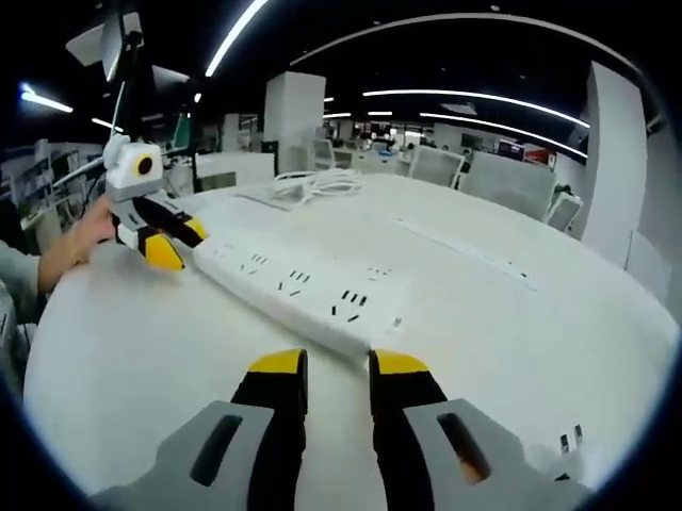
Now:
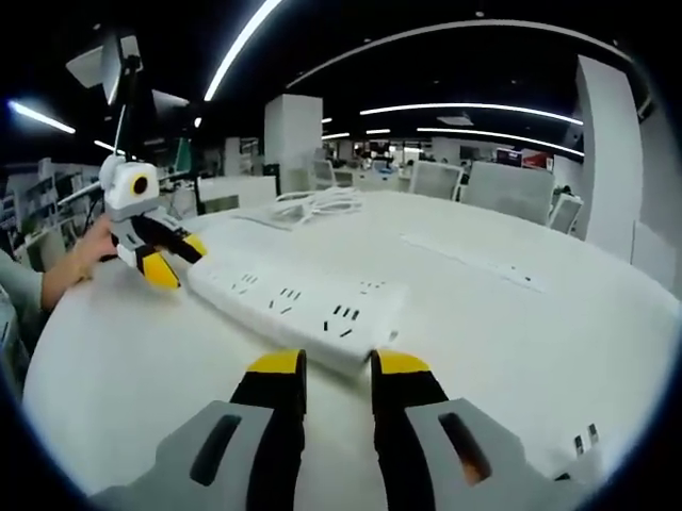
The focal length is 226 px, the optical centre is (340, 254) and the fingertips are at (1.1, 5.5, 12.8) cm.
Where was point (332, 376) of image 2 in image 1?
[339, 359]
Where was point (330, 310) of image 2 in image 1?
[339, 295]
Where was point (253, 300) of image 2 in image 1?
[261, 281]
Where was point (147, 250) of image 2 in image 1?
[149, 232]
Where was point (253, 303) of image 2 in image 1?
[261, 285]
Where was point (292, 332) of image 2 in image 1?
[300, 315]
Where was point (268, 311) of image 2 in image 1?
[276, 293]
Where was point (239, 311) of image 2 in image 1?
[247, 292]
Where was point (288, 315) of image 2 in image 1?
[296, 298]
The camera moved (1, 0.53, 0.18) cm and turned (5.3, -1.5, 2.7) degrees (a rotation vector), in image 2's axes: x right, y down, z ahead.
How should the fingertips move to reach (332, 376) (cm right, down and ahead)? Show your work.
In image 1: (339, 359)
Lens distortion: small
Corrected for the turn = (339, 359) rotated by (-5.3, 1.5, -2.7) degrees = (351, 385)
Disparity in x = 351 - 332 = 19 px
Pixels from centre = 351 - 340 = 11 px
Depth = (focal length · move right - pixels from centre · move ahead) / disparity = (226 · 1 - 11 · 0.18) / 19 = (226 - 1.98) / 19 = 224.02 / 19 = 11.8 cm
Right of the camera ≈ -0.4 cm
Down from the camera ≈ 7.1 cm
From the fingertips = (right, down, depth) - fingertips = (-0.4, 7.1, 11.8) - (1.1, 5.5, 12.8) = (-1.5, 1.6, -1.0) cm
Between the fingers? maybe
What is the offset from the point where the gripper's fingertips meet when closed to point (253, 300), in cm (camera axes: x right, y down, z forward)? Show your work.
In image 1: (261, 281)
Lens distortion: too large to triangulate
Depth by eye ≈ 16.1 cm
Right of the camera ≈ -6.7 cm
Down from the camera ≈ 3.5 cm
From the fingertips = (right, down, depth) - fingertips = (-6.7, 3.5, 16.1) - (1.1, 5.5, 12.8) = (-7.8, -2.0, 3.3) cm
Between the fingers? no
